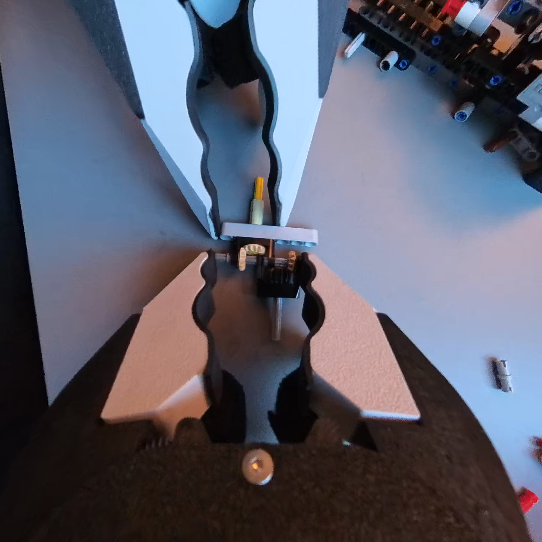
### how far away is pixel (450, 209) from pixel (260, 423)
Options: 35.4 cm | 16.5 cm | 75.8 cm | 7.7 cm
16.5 cm

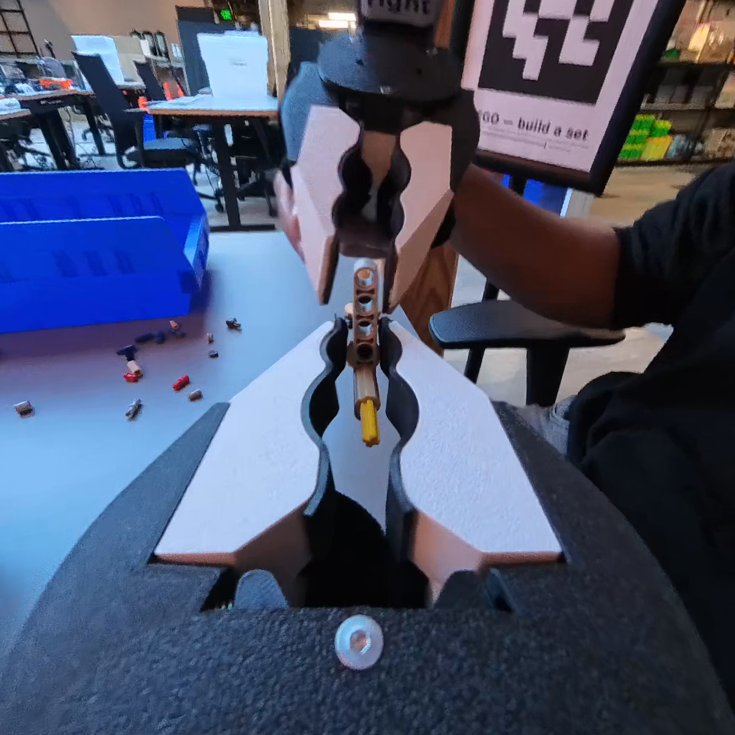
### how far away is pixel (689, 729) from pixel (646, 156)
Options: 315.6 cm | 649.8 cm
649.8 cm

